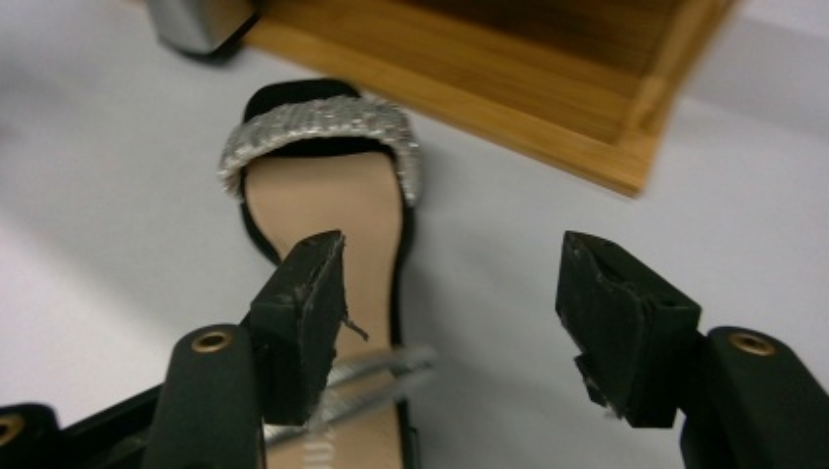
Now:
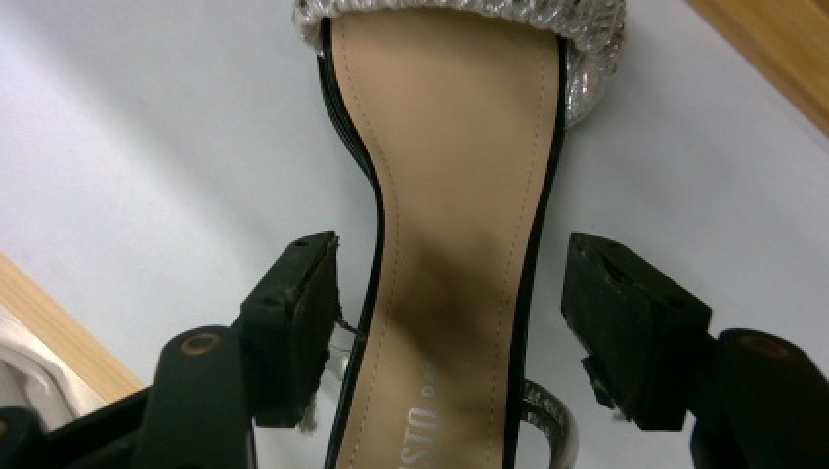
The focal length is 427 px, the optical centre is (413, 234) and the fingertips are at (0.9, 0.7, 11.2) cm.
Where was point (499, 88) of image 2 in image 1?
[357, 191]
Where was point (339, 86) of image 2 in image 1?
[253, 217]
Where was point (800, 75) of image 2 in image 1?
[546, 149]
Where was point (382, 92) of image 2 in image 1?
[280, 207]
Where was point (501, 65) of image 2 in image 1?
[356, 178]
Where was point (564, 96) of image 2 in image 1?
[401, 185]
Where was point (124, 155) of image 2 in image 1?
[88, 305]
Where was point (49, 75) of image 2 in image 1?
[40, 265]
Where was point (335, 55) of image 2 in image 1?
[250, 198]
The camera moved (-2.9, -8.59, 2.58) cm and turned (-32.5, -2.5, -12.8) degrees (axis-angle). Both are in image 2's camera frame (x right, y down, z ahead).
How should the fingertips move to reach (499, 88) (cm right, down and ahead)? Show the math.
Same point in image 1: (357, 191)
Lens distortion: small
With the camera's turn undone = (357, 191) rotated by (32.5, 2.5, 12.8) degrees = (410, -113)
Parallax in y = -113 - 88 = -201 px
Pixels from centre = -113 - 234 = -347 px
Depth = (focal length · move down - pixels from centre · move ahead) / parallax = (427 · (-8.59) - (-347) · 2.58) / (-201) = (-3667.93 - (-895.26)) / (-201) = -2772.67 / (-201) = 13.8 cm
Right of the camera = (x - centre x) · depth / focal length = (499 - 413) · 13.8 / 427 = 2.8 cm
Down from the camera = (y - centre y) · depth / focal length = (88 - 234) · 13.8 / 427 = -4.7 cm
From the fingertips = (right, down, depth) - fingertips = (2.8, -4.7, 13.8) - (0.9, 0.7, 11.2) = (1.9, -5.4, 2.6) cm
Would closing now pinch that exact spot? no
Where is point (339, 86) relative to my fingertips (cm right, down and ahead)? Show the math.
Same point in image 1: (253, 217)
Lens distortion: small
With the camera's turn undone = (253, 217) rotated by (32.5, 2.5, 12.8) degrees = (279, -104)
Parallax in y = -104 - 86 = -190 px
Pixels from centre = -104 - 234 = -338 px
Depth = (focal length · move down - pixels from centre · move ahead) / parallax = (427 · (-8.59) - (-338) · 2.58) / (-190) = (-3667.93 - (-872.04)) / (-190) = -2795.89 / (-190) = 14.7 cm
Right of the camera = (x - centre x) · depth / focal length = (339 - 413) · 14.7 / 427 = -2.5 cm
Down from the camera = (y - centre y) · depth / focal length = (86 - 234) · 14.7 / 427 = -5.1 cm
From the fingertips = (right, down, depth) - fingertips = (-2.5, -5.1, 14.7) - (0.9, 0.7, 11.2) = (-3.4, -5.8, 3.5) cm
Would closing now pinch that exact spot? no
